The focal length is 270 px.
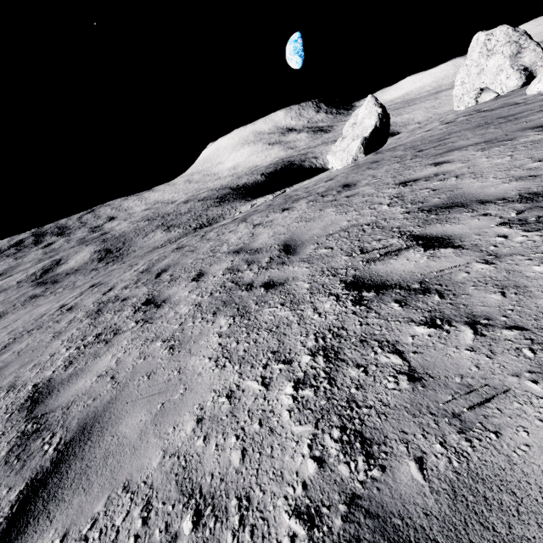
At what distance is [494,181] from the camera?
399 cm

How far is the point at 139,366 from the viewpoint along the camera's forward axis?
119 inches

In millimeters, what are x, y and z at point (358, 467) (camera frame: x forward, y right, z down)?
(1314, 421, 947)

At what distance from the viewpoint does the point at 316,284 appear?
10.6 feet

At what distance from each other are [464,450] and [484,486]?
146 mm

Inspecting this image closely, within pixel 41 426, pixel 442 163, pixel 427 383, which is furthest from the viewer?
pixel 442 163

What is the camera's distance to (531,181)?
11.5 feet

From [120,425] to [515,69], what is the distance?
33.7 metres

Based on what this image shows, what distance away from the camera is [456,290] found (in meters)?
2.19

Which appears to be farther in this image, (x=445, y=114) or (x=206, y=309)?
(x=445, y=114)

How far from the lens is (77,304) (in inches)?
309

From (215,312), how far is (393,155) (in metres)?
10.2

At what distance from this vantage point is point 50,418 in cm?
272

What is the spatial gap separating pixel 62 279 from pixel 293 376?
255 ft

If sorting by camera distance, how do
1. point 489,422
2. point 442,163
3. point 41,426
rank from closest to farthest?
point 489,422 < point 41,426 < point 442,163

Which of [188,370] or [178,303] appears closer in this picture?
[188,370]

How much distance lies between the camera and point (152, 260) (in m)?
10.4

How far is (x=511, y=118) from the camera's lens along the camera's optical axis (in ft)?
26.0

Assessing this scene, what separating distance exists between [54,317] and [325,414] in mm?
8353

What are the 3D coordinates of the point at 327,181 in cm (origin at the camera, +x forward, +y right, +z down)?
(1196, 245, -398)

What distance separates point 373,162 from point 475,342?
35.9 feet

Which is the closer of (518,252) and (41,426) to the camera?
(518,252)

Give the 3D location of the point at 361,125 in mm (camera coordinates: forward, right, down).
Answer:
(29281, 9654, -15784)
